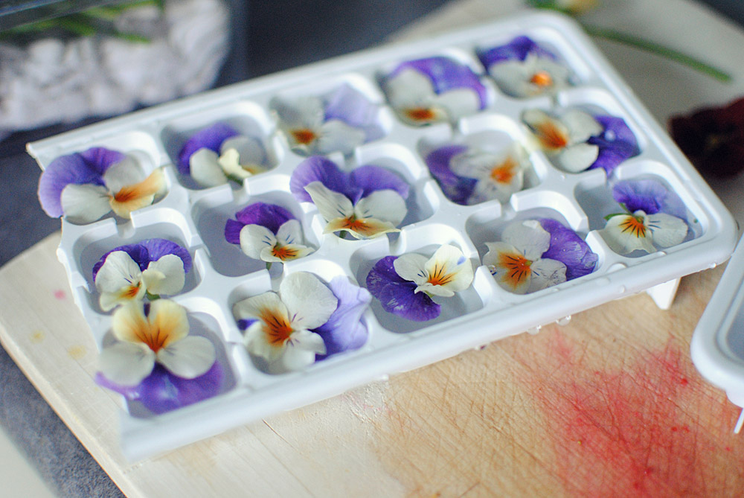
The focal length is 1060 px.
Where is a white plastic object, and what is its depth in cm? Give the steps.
Pixel: (414, 236)
Opposite edges: (70, 278), (690, 168)
Apparent size = √((690 − 70)² + (278 − 168)²) = 630 px
Real size ≈ 17.8 cm
Depth = focal length × real size ÷ apparent size = 1060 × 17.8 ÷ 630 = 29.9 cm
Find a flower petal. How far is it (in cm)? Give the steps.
Pixel: (188, 356)
Opposite edges: (158, 359), (216, 353)
Apparent size = √((216 − 158)² + (359 − 353)²) = 58 px
Real size ≈ 1.5 cm
Depth = focal length × real size ÷ apparent size = 1060 × 1.5 ÷ 58 = 27.4 cm
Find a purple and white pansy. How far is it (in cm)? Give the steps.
Pixel: (303, 321)
Opposite edges: (243, 336), (367, 306)
Apparent size = √((367 − 243)² + (336 − 306)²) = 128 px
Real size ≈ 3.4 cm
Depth = focal length × real size ÷ apparent size = 1060 × 3.4 ÷ 128 = 28.2 cm
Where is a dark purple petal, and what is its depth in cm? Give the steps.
Pixel: (168, 388)
Opposite edges: (98, 384), (222, 384)
Apparent size = 222 − 98 = 124 px
Real size ≈ 3.1 cm
Depth = focal length × real size ÷ apparent size = 1060 × 3.1 ÷ 124 = 26.5 cm
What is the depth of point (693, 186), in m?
0.303
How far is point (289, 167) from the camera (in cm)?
30.9
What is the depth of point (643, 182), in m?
0.308
